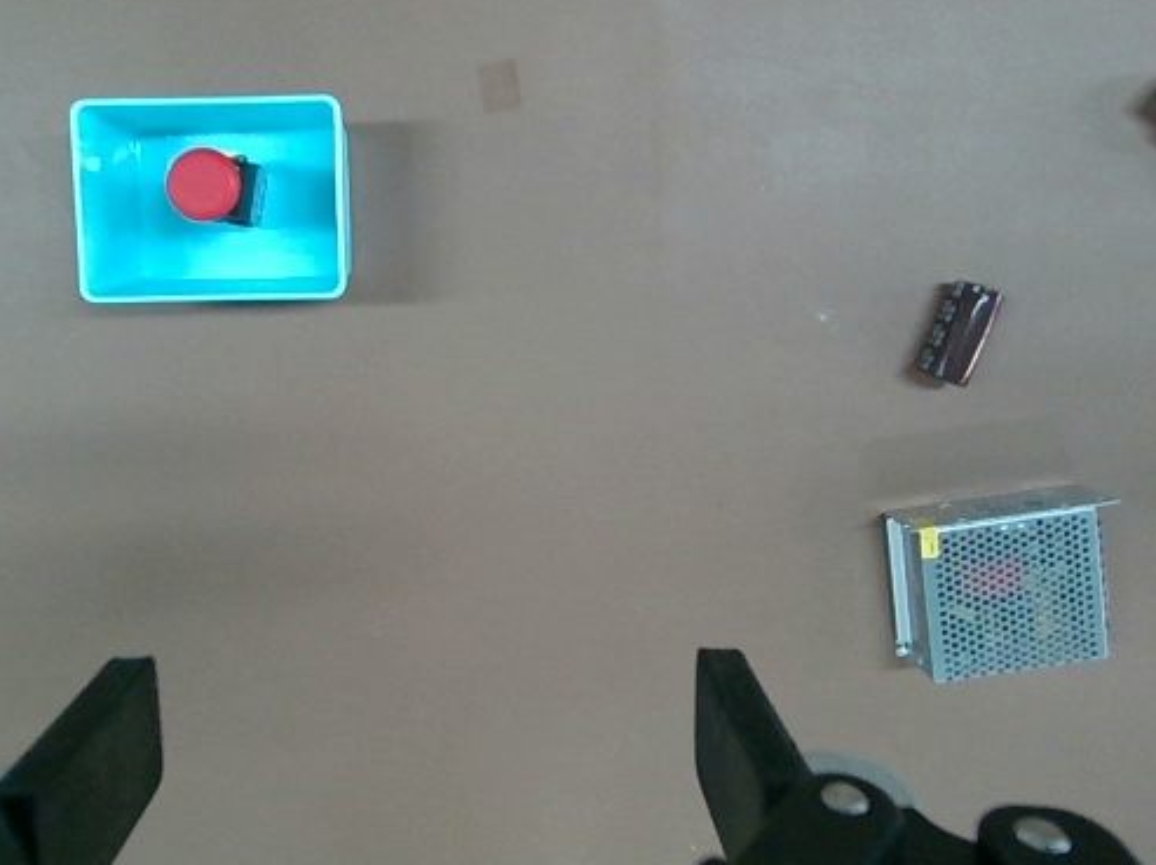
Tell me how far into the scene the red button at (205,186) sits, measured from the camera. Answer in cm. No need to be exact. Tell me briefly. The red button at (205,186) has a depth from the camera of 47 cm.
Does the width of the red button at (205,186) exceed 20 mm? Yes.
